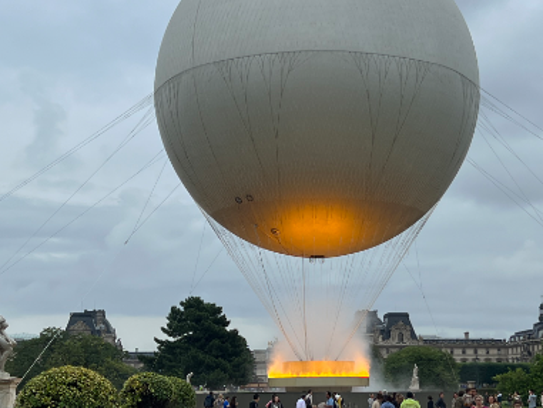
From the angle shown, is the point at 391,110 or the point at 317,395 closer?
the point at 391,110

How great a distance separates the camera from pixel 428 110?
27771 mm

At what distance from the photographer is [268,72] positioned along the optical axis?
26.6 m

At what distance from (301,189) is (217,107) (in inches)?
152

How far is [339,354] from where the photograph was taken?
3825 cm

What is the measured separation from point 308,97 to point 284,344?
1571 centimetres

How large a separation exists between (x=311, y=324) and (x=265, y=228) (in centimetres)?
711

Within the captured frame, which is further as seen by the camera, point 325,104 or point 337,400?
point 337,400

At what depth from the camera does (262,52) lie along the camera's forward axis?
26685mm

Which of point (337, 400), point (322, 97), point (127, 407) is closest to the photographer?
point (127, 407)

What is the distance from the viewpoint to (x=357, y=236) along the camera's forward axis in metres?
31.6

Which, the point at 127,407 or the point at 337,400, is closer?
the point at 127,407

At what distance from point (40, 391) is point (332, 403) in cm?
2268

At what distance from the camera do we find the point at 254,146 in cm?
2776

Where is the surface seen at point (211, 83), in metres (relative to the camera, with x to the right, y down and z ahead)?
(-1.87, -3.77, 27.57)

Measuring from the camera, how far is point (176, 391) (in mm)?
21320

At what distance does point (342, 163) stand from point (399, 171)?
215cm

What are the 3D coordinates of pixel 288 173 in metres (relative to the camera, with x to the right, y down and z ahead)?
(0.55, -0.99, 28.23)

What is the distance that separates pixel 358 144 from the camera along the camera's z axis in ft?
90.3

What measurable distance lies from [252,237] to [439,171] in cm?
734

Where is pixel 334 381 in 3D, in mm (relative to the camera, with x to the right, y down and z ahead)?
(2668, 7518, 37512)

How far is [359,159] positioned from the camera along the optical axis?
27.9 m

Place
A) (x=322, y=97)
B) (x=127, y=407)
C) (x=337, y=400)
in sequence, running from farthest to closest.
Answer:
(x=337, y=400), (x=322, y=97), (x=127, y=407)
